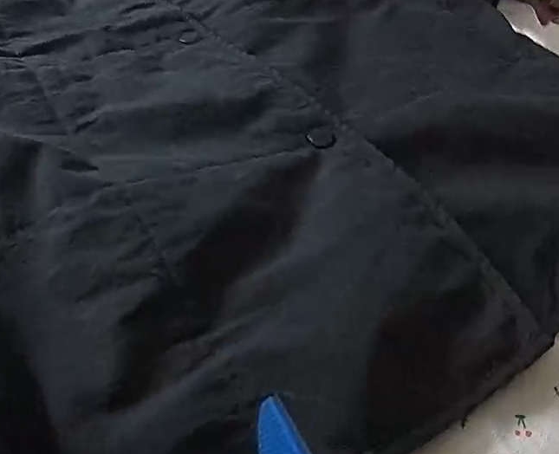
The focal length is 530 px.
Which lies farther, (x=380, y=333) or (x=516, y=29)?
(x=516, y=29)

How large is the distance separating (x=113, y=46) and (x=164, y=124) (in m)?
0.12

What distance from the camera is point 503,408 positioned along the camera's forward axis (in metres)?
0.23

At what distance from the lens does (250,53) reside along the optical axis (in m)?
0.39

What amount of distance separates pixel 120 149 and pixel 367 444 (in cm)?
20.7

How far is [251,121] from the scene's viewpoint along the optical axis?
31.9cm

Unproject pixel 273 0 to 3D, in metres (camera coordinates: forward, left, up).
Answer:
(0.446, -0.005, 0.198)

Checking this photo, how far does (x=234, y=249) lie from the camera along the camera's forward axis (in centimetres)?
25.3

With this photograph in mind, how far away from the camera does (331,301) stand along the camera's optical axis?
0.24 metres

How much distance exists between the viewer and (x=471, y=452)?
0.709 feet

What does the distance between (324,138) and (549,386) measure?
0.19m

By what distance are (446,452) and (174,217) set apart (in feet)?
0.56

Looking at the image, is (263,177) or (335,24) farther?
(335,24)

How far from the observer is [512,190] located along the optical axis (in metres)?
0.33

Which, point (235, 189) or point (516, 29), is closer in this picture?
point (235, 189)

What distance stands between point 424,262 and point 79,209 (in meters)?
0.17

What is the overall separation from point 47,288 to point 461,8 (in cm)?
47.7

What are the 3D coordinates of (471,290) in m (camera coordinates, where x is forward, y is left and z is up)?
(0.255, -0.098, -0.029)

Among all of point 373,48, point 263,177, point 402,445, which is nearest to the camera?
point 402,445

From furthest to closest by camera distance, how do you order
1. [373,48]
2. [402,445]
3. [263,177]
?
[373,48] > [263,177] > [402,445]

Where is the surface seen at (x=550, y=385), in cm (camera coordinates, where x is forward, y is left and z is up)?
(24.4, -14.7, -7.4)

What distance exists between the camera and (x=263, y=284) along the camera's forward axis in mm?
244

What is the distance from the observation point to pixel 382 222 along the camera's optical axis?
27.5cm
